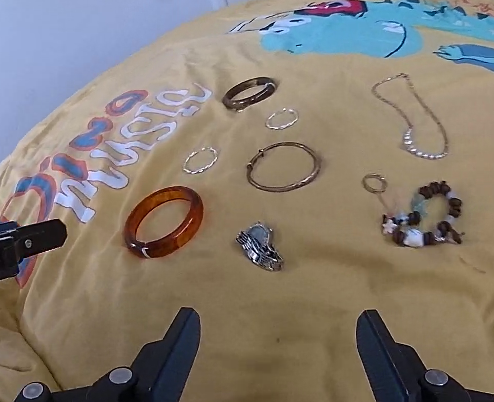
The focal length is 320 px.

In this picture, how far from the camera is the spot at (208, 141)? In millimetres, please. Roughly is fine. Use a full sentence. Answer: The camera is separated from the spot at (208, 141) by 355 mm.
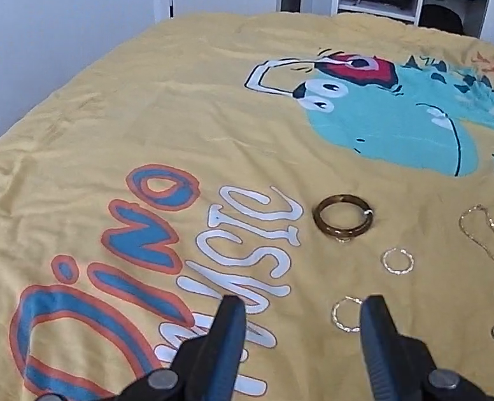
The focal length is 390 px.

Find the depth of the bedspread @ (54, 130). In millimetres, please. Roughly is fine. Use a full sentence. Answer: Along the camera's viewing axis, the bedspread @ (54, 130) is 668 mm out.
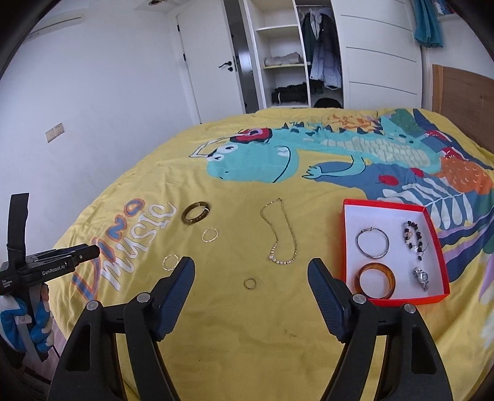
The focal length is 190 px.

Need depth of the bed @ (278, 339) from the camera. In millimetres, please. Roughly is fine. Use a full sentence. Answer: The bed @ (278, 339) has a depth from the camera of 218 mm.
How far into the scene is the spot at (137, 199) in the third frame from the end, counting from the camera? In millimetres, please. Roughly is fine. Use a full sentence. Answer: Measured from the camera, the spot at (137, 199) in the third frame from the end is 303 mm away.
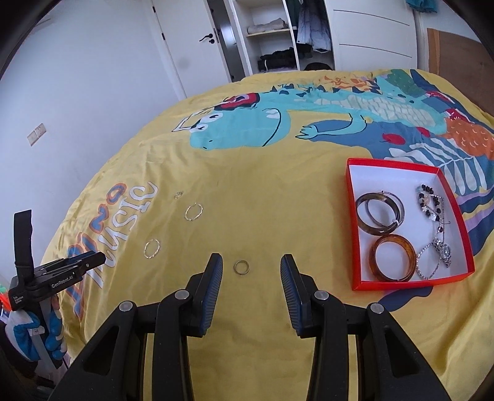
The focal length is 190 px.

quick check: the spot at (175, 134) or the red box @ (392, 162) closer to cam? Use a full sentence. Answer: Of the spot at (175, 134) and the red box @ (392, 162), the lower depth value goes to the red box @ (392, 162).
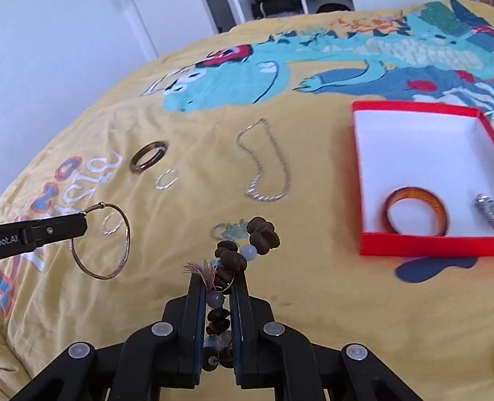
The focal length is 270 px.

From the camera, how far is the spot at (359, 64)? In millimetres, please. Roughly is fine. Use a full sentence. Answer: The picture puts the spot at (359, 64) at a depth of 493 mm.
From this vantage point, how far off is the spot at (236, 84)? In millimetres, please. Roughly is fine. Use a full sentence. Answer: Seen from the camera, the spot at (236, 84) lies at a depth of 567 mm.
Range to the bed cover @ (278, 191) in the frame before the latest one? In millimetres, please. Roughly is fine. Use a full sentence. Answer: The camera sees the bed cover @ (278, 191) in the frame before the latest one at a depth of 325 mm.
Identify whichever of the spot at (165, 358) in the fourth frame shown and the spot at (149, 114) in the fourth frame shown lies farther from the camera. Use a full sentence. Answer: Between the spot at (149, 114) in the fourth frame shown and the spot at (165, 358) in the fourth frame shown, the one that lies farther from the camera is the spot at (149, 114) in the fourth frame shown.
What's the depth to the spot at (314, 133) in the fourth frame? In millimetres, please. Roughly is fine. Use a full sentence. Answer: The spot at (314, 133) in the fourth frame appears at a camera distance of 413 mm.
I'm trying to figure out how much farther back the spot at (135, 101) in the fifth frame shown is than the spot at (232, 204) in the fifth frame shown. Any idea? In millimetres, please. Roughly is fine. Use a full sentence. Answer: The depth of the spot at (135, 101) in the fifth frame shown exceeds that of the spot at (232, 204) in the fifth frame shown by 382 mm.
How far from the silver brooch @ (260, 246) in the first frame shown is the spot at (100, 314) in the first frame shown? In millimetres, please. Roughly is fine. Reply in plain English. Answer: Straight-line distance, the spot at (100, 314) in the first frame shown to the silver brooch @ (260, 246) in the first frame shown: 137 mm.
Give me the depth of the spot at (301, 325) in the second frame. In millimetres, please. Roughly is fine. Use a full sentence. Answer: Judging by eye, the spot at (301, 325) in the second frame is 372 mm from the camera.
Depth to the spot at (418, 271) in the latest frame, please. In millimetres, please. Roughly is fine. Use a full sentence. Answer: Looking through the camera, the spot at (418, 271) in the latest frame is about 196 mm away.
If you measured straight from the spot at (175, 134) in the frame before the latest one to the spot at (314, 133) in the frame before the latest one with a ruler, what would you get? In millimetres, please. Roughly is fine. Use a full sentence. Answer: Taking depth into account, the spot at (175, 134) in the frame before the latest one and the spot at (314, 133) in the frame before the latest one are 482 mm apart.
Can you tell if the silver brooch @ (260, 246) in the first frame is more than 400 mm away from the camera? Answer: no
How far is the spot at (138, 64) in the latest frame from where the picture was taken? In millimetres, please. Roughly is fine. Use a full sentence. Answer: Relative to the camera, the spot at (138, 64) in the latest frame sits at a depth of 2124 mm.
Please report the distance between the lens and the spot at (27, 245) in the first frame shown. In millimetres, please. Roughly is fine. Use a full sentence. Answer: Judging by eye, the spot at (27, 245) in the first frame shown is 155 mm from the camera.
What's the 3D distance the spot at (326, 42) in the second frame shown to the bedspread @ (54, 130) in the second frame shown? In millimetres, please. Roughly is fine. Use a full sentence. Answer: The spot at (326, 42) in the second frame shown and the bedspread @ (54, 130) in the second frame shown sit about 739 mm from each other.
